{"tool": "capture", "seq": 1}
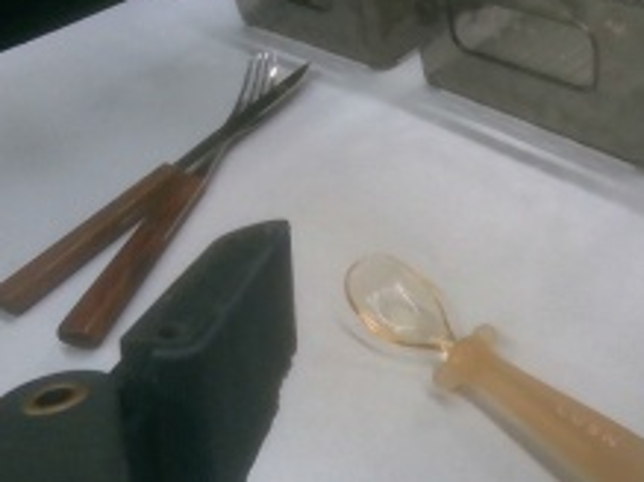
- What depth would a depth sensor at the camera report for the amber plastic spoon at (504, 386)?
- roughly 19.5 cm
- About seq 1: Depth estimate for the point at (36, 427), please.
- roughly 6.7 cm
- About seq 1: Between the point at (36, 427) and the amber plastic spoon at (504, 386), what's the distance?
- roughly 15.5 cm
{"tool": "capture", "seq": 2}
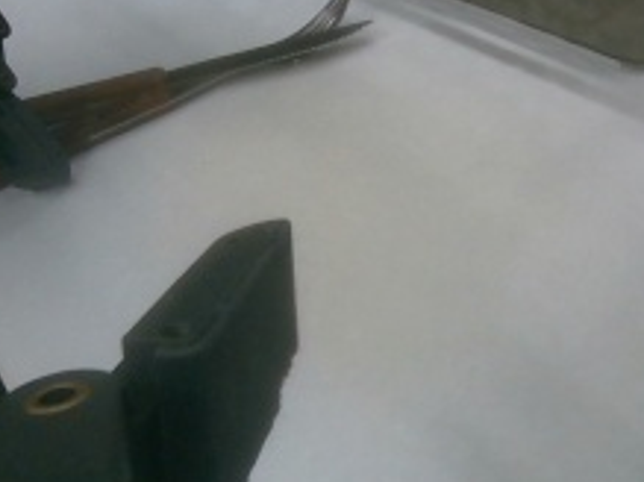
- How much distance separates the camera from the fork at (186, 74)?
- roughly 32.4 cm
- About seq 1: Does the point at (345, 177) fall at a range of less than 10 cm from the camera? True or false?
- false
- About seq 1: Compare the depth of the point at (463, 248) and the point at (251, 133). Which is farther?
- the point at (251, 133)
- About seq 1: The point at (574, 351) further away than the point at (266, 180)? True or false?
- false
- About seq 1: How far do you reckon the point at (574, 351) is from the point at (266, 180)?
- roughly 17.5 cm
